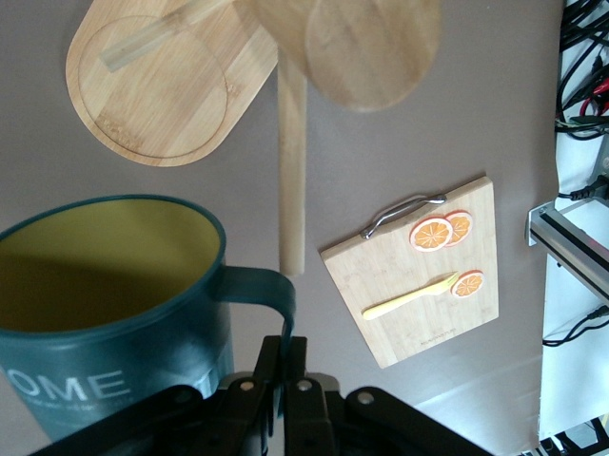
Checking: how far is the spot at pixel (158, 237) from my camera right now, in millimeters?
173 mm.

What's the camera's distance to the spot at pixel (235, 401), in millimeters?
111 mm.

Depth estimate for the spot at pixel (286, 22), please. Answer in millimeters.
69 mm.

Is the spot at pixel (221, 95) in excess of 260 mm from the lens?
Yes.

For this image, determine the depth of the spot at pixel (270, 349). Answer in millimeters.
148 mm.

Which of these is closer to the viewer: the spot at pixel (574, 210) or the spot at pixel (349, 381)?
The spot at pixel (574, 210).

